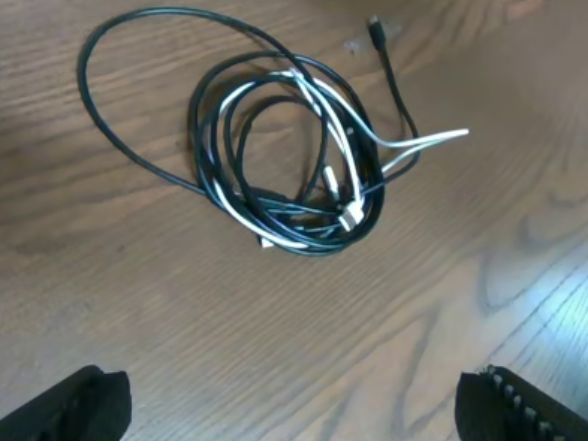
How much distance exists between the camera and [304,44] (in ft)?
1.347

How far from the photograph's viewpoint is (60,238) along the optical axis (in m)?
0.277

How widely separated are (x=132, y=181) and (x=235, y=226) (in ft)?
0.238

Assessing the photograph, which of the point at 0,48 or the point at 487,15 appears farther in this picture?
the point at 487,15

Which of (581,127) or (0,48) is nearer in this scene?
(0,48)

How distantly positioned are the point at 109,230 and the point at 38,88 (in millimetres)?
98

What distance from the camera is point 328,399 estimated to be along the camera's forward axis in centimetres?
32.6

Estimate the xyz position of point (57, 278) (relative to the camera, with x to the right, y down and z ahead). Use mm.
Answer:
(-132, 33, 270)

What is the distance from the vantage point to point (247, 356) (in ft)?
1.011

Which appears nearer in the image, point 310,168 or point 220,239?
point 220,239

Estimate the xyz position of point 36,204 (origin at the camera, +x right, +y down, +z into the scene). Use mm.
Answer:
(-147, -9, 277)

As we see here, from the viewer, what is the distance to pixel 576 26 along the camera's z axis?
65.6cm

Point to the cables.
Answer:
[329, 148]

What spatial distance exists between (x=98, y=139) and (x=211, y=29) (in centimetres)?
13.0

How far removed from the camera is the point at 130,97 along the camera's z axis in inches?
12.72

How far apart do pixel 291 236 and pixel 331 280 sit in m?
0.050

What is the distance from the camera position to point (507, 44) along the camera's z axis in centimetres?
56.2

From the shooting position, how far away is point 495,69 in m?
0.534
